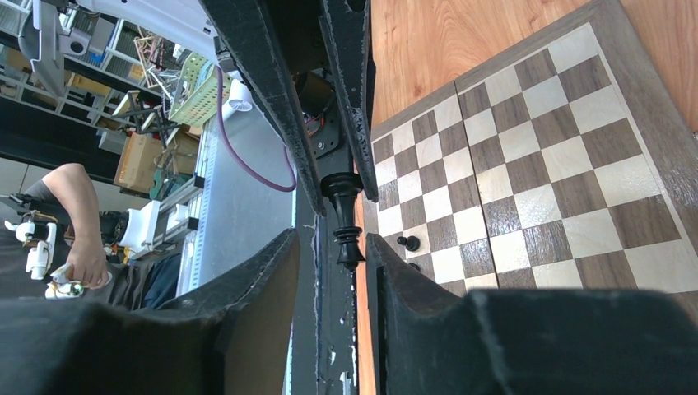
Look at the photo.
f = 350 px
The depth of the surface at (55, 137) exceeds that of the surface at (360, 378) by 12 ft.
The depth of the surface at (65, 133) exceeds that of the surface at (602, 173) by 13 ft.
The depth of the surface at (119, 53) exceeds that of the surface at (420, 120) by 11 ft.
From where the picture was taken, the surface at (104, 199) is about 13 ft away.
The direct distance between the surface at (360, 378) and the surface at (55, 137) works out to 17 ft.
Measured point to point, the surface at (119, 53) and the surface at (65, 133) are 4 ft apart.
